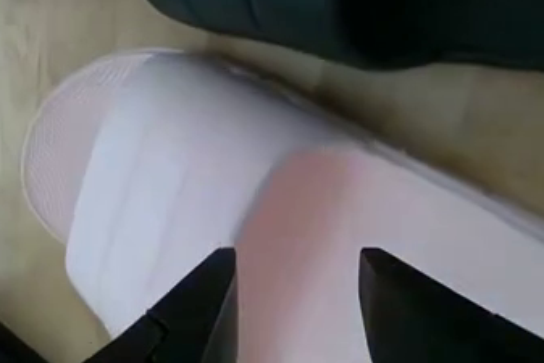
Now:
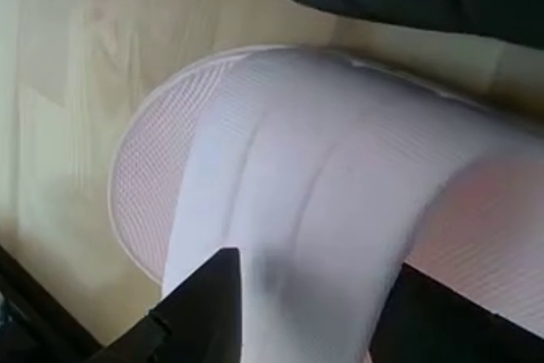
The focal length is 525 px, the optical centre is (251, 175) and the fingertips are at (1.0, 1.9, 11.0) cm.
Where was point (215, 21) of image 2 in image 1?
[114, 27]
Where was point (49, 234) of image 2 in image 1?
out of view
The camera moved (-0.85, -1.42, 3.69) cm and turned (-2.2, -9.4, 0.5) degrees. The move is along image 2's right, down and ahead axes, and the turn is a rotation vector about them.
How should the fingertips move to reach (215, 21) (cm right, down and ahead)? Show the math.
Same point in image 1: (114, 27)
Lens distortion: small, but the point shifts too little to triangulate reliably
Depth by eye: about 17.1 cm
Right of the camera = (x - centre x) * depth / focal length = (215 - 251) * 17.1 / 525 = -1.2 cm
Down from the camera = (y - centre y) * depth / focal length = (21 - 175) * 17.1 / 525 = -5.0 cm
From the fingertips = (right, down, depth) - fingertips = (-1.2, -5.0, 17.1) - (1.0, 1.9, 11.0) = (-2.2, -6.9, 6.1) cm
Would the fingertips close on that exact spot? no
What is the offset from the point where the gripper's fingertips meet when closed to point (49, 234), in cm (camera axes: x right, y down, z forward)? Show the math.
Same point in image 1: out of view, so can't triangulate
Depth by eye: about 28.4 cm
Right of the camera = (x - centre x) * depth / focal length = (49 - 251) * 28.4 / 525 = -10.9 cm
Down from the camera = (y - centre y) * depth / focal length = (234 - 175) * 28.4 / 525 = 3.2 cm
From the fingertips = (right, down, depth) - fingertips = (-10.9, 3.2, 28.4) - (1.0, 1.9, 11.0) = (-11.9, 1.3, 17.4) cm
Would the fingertips close on that exact spot? no
